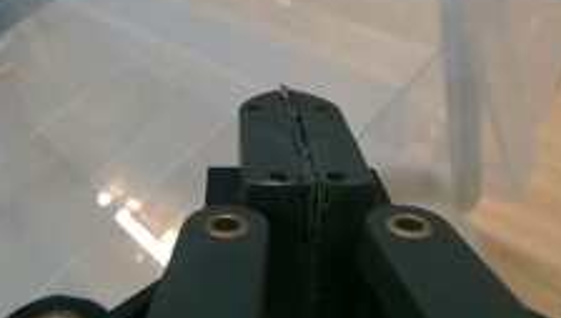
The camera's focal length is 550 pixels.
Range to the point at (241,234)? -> roughly 0.073 meters
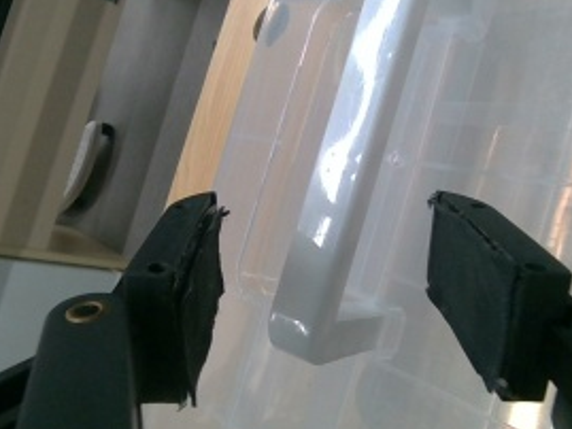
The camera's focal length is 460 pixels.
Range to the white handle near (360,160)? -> roughly 0.105 meters
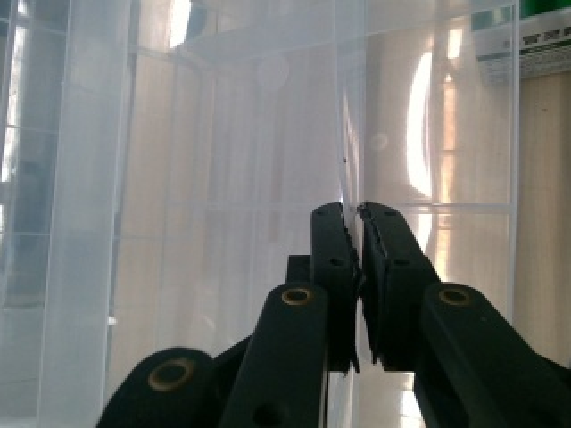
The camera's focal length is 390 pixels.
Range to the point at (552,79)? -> roughly 0.240 meters
